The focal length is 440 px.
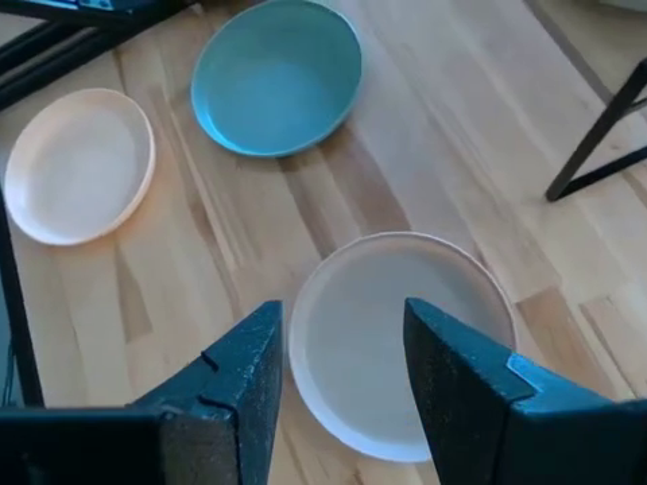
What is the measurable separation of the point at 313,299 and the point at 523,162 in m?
0.23

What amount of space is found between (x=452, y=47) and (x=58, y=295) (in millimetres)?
486

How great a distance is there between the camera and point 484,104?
425 mm

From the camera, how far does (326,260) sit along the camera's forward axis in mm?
392

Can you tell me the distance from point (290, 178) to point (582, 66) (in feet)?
0.97

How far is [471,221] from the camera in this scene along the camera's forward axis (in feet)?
1.31

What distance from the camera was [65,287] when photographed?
0.46 m

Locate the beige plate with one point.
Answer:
(396,342)

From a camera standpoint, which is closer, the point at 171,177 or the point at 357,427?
the point at 357,427

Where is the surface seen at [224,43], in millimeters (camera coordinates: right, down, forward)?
(-111, -223, 483)

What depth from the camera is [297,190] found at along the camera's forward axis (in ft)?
1.43

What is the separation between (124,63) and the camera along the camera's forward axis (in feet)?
1.71

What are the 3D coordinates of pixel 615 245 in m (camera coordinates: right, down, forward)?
(0.243, 0.003, 0.373)

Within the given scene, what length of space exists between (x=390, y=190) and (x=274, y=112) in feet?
0.50

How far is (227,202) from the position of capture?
447mm

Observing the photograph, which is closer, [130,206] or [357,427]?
[357,427]

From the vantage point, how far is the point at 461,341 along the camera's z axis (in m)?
0.08
